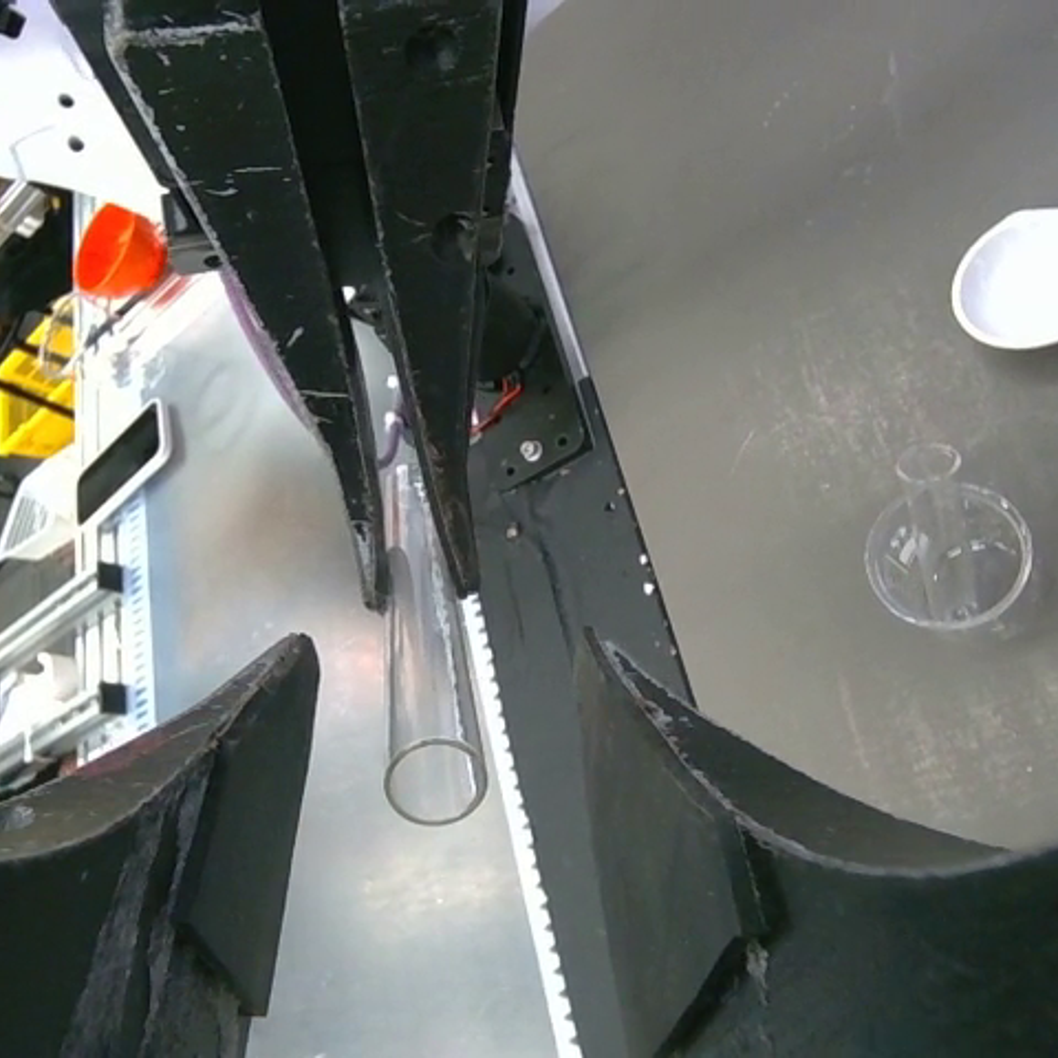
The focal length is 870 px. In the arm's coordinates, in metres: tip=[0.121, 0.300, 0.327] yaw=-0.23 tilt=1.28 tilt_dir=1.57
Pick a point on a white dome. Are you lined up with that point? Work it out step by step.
White dome: pixel (1041, 276)
Spot straight below the gripper: (873, 761)
Gap right in the image ≈ 0.105 m
Gap up in the image ≈ 0.201 m
Image right, in the arm's axes = (cos(yaw), sin(yaw)) = (cos(-0.23), sin(-0.23)) = (0.974, -0.228)
Image up, in the arm's axes = (-sin(yaw), cos(yaw)) = (0.228, 0.974)
Move = gap right × image right + gap up × image up = 0.105 × (0.974, -0.228) + 0.201 × (0.228, 0.974) = (0.148, 0.172) m
Goal = tip + move = (0.121, 0.300) + (0.148, 0.172) = (0.269, 0.472) m
Length of the move = √(0.148² + 0.172²) = 0.227 m
Lined up (within 0.02 m)? 0.227 ≥ 0.02, so no
